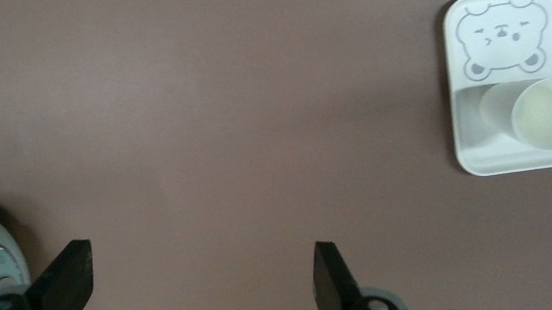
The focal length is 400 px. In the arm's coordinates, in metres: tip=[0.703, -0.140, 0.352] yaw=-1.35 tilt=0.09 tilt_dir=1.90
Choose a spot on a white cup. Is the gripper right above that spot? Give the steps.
White cup: at (516, 107)
Going straight down, the gripper lands at: (243, 135)
Gap right in the picture ≈ 0.286 m
Gap up in the picture ≈ 0.039 m
Picture right, in the arm's axes = (cos(yaw), sin(yaw)) = (cos(-1.35), sin(-1.35)) = (0.219, -0.976)
Picture up, in the arm's axes = (-sin(yaw), cos(yaw)) = (0.976, 0.219)
Move = gap right × picture right + gap up × picture up = 0.286 × (0.219, -0.976) + 0.039 × (0.976, 0.219) = (0.101, -0.271) m
Goal = tip + move = (0.703, -0.140) + (0.101, -0.271) = (0.804, -0.411) m
Length of the move = √(0.101² + (-0.271)²) = 0.289 m
Lined up (within 0.02 m)? 0.289 ≥ 0.02, so no
